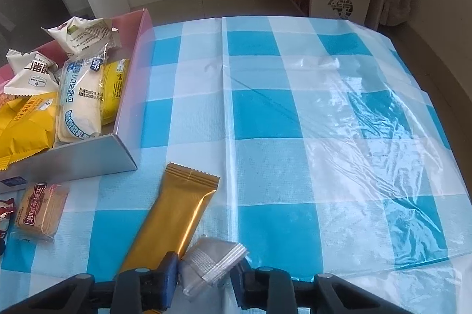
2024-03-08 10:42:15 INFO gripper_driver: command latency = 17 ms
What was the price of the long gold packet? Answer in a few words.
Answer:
Can't tell from the photo
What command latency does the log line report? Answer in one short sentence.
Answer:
The reported command latency is 17 ms.
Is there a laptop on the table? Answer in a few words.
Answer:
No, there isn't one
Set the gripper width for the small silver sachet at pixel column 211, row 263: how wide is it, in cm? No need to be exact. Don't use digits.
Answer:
three centimetres
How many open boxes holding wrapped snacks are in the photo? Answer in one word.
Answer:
One
